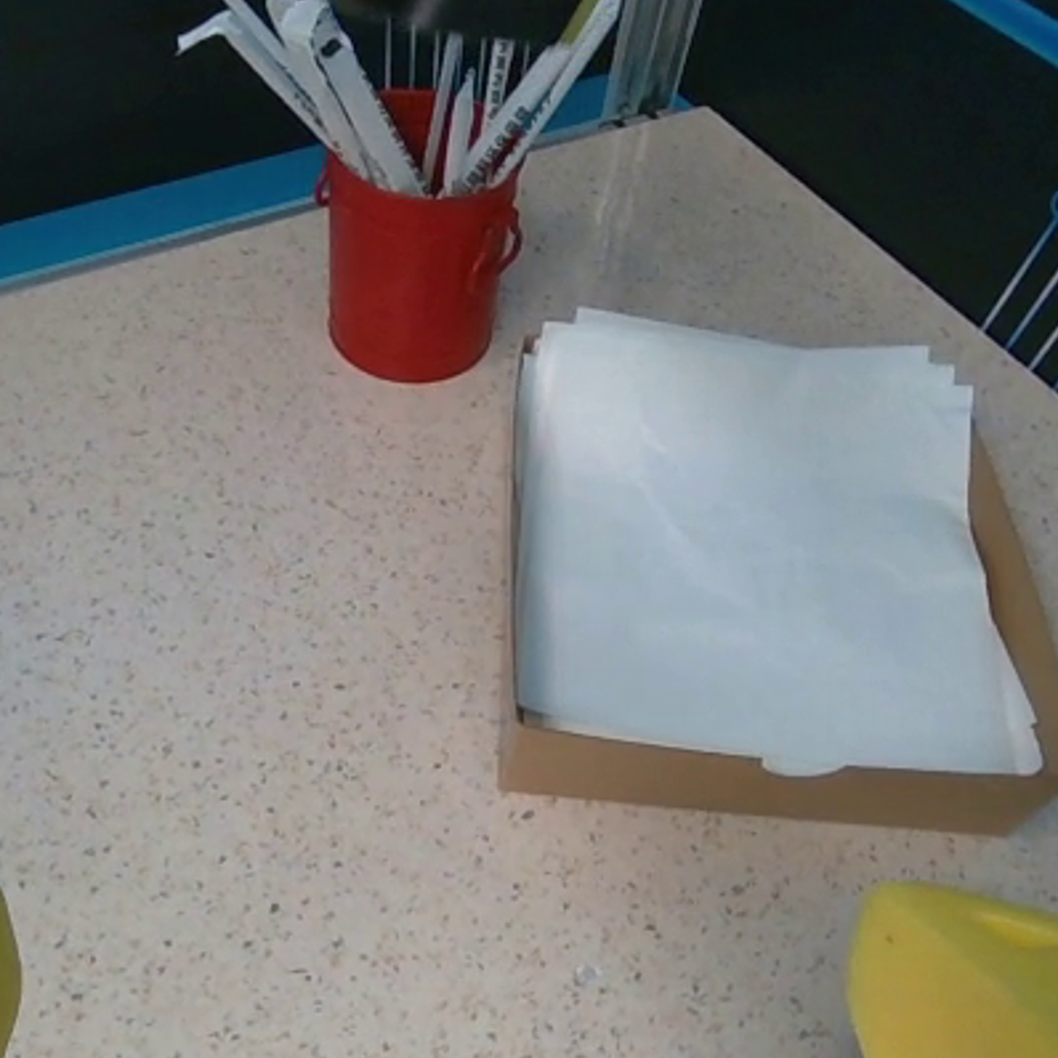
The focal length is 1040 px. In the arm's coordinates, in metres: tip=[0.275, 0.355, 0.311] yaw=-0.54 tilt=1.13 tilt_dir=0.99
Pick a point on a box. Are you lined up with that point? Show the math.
Box: pixel (772, 570)
Going straight down, the gripper lands: below the picture
Gap right in the picture ≈ 0.173 m
Gap up in the picture ≈ 0.250 m
Picture right, in the arm's axes = (cos(yaw), sin(yaw)) = (cos(-0.54), sin(-0.54)) = (0.858, -0.514)
Picture up, in the arm's axes = (-sin(yaw), cos(yaw)) = (0.514, 0.858)
Move = gap right × picture right + gap up × picture up = 0.173 × (0.858, -0.514) + 0.250 × (0.514, 0.858) = (0.277, 0.126) m
Goal = tip + move = (0.275, 0.355) + (0.277, 0.126) = (0.552, 0.481) m
Length of the move = √(0.277² + 0.126²) = 0.304 m
Lined up (within 0.02 m)? 0.304 ≥ 0.02, so no
